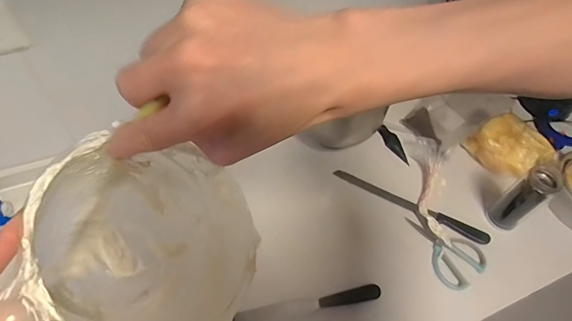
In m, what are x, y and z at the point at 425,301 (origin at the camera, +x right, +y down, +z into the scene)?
(0.289, 0.291, 0.787)

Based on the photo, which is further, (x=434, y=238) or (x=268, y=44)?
(x=434, y=238)

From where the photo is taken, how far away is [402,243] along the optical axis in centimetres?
85.6

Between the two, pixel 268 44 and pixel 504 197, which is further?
pixel 504 197

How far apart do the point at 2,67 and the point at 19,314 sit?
34.53 inches

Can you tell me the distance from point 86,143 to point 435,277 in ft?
2.473

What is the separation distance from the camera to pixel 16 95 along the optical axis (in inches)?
35.37

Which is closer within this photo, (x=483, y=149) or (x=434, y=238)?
(x=434, y=238)

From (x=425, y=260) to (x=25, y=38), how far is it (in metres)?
0.860

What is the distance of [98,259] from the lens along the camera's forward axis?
12.54 inches

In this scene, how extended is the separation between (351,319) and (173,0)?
722 millimetres

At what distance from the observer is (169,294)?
33.6 cm

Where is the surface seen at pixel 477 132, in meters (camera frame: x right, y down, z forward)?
(0.497, -0.074, 0.987)

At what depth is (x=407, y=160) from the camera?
38.27 inches

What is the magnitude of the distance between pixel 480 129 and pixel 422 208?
0.284 meters

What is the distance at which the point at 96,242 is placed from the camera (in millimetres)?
319

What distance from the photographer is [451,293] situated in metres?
0.782

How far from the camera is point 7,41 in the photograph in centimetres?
61.1

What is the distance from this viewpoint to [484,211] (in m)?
0.909

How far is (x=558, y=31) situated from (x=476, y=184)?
832 millimetres

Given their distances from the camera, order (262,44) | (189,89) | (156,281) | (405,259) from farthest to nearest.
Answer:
(405,259) → (156,281) → (262,44) → (189,89)

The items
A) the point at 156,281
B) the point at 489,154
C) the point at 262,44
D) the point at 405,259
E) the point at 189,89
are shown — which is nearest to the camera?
the point at 189,89

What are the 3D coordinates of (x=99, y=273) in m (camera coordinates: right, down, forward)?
(-0.154, 0.093, 0.315)
